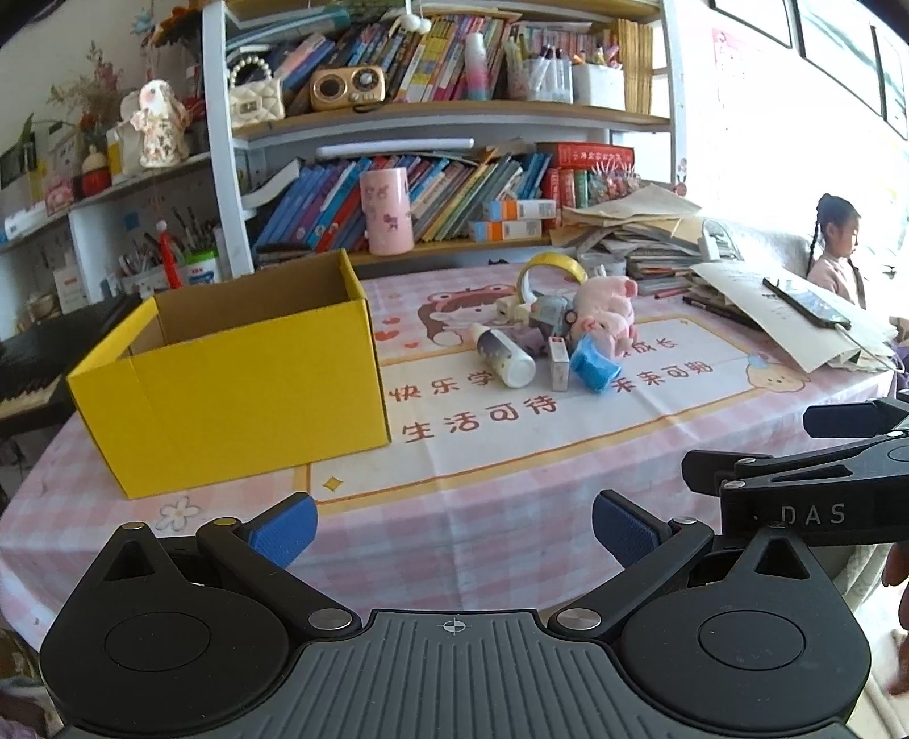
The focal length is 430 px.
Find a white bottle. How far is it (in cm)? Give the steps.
Location: (506, 356)
Endpoints: (488, 367), (513, 341)
Size in pixels = √((513 − 488)² + (367 − 341)²) = 36 px
Real size ≈ 3.3 cm
Distance from the camera = focal length × real size / size in pixels = 430 × 3.3 / 36 = 39.4 cm
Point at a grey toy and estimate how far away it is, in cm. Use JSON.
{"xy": [549, 313], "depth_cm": 41.3}
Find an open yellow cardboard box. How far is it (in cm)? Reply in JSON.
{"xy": [239, 376], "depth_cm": 25.8}
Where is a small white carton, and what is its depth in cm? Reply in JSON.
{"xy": [558, 364], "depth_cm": 36.5}
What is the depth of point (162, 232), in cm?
60.9
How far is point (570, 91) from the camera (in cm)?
64.7
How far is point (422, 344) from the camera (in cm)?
48.1
